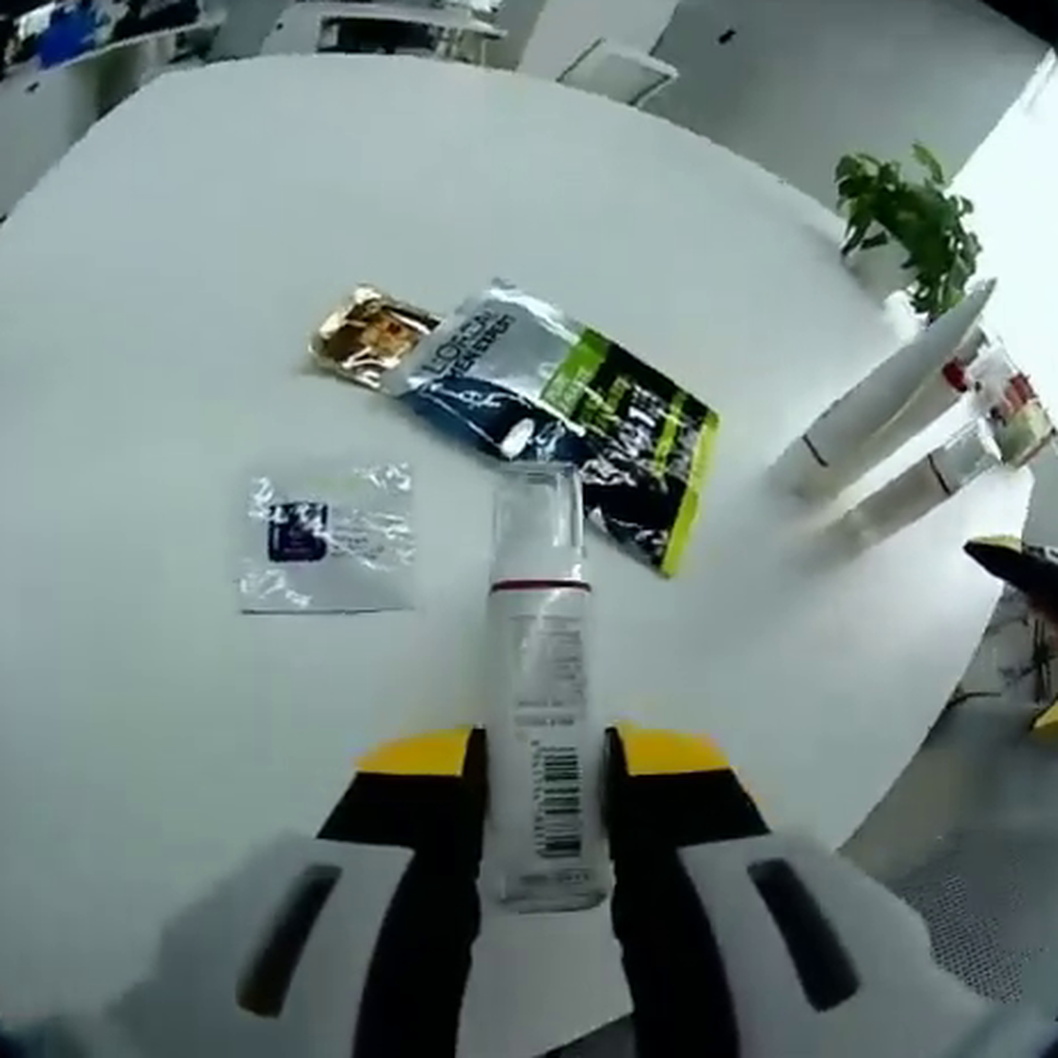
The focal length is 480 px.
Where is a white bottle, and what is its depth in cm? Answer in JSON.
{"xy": [544, 862], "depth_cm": 8.9}
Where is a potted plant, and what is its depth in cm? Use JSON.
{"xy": [906, 241], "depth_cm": 59.4}
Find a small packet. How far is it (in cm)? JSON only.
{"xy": [327, 526], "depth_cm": 16.9}
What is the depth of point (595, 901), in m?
0.082
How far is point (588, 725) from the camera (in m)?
0.102
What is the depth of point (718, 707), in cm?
19.1
